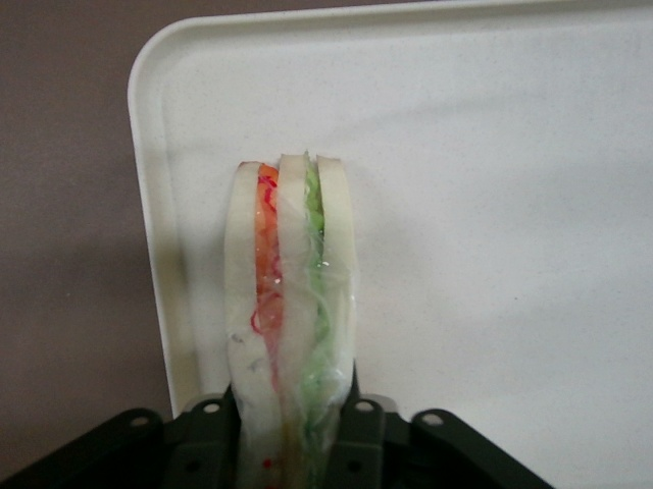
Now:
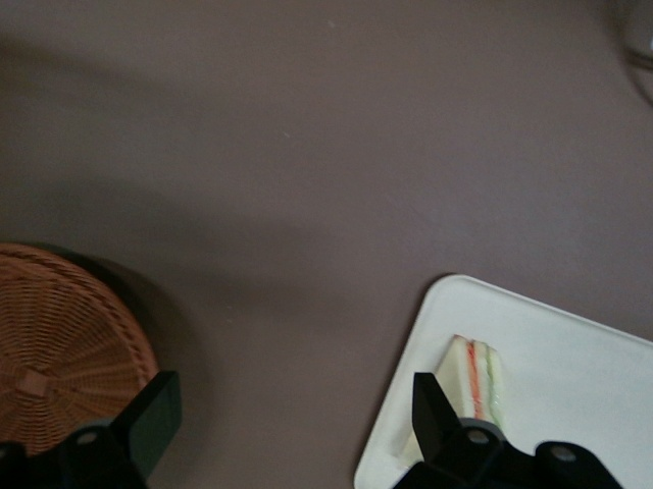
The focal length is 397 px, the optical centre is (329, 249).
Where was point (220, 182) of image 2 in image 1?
out of view
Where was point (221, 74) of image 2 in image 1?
out of view
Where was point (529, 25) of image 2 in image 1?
out of view
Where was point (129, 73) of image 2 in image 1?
out of view
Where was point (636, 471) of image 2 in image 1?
out of view
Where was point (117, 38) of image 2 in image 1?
out of view
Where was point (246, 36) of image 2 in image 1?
out of view
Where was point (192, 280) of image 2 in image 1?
out of view
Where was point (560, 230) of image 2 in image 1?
out of view
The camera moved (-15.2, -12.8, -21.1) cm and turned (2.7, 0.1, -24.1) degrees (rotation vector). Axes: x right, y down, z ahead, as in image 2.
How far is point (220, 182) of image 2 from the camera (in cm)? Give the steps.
Match in image 1: out of view, so can't triangulate
Depth by eye: about 39.5 cm
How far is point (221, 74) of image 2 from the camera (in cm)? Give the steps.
Match in image 1: out of view, so can't triangulate
Depth by eye: about 38.5 cm
